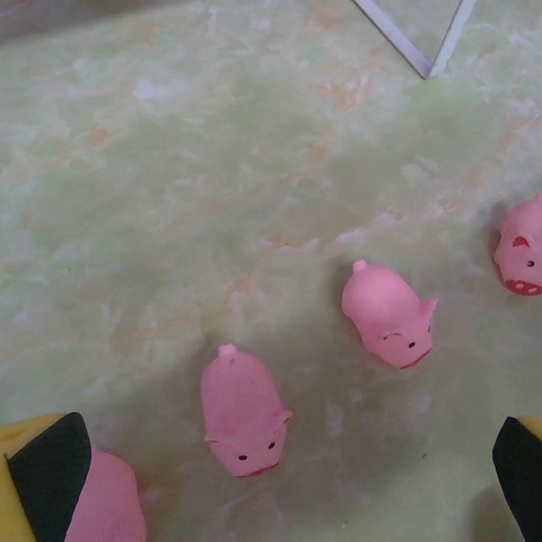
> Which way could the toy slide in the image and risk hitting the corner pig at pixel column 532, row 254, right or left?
right
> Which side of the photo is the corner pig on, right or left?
right
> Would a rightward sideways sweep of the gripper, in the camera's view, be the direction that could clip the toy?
yes
